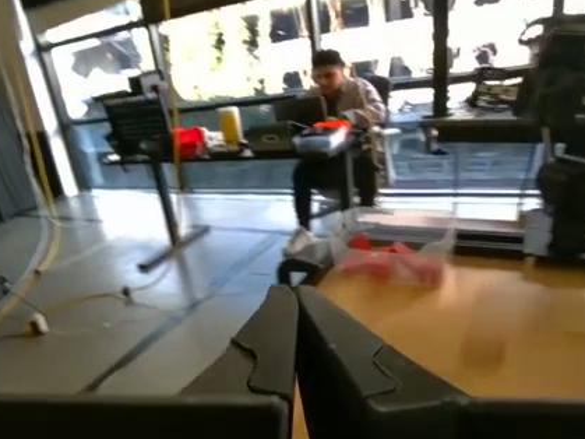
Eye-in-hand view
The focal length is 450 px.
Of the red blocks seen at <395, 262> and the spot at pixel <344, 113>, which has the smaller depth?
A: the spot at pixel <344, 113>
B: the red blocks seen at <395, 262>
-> B
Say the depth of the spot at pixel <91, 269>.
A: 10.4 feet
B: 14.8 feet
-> A
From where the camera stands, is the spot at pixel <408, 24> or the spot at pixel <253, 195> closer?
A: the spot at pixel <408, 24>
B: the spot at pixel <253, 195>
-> A
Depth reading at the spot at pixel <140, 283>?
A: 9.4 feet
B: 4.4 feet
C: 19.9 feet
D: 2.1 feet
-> A
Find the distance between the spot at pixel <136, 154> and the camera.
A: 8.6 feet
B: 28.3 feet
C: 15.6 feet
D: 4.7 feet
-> A
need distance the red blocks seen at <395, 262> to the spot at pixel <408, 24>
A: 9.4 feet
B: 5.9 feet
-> A
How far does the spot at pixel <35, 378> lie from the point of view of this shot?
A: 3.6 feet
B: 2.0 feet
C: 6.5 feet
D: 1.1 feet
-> C
